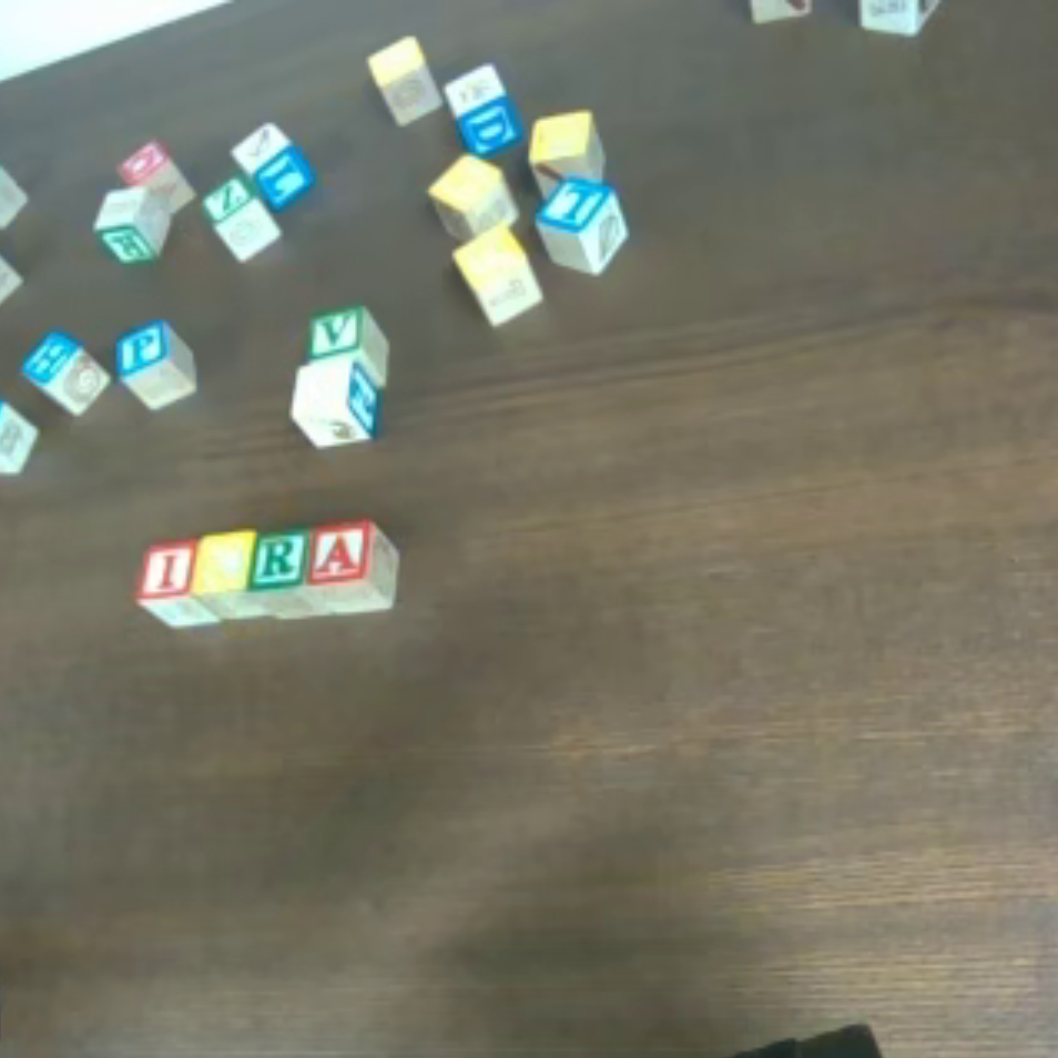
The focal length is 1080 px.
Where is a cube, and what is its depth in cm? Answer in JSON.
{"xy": [158, 370], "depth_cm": 59.0}
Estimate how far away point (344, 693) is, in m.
0.486
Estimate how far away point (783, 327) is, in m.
0.494
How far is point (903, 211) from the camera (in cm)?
50.0
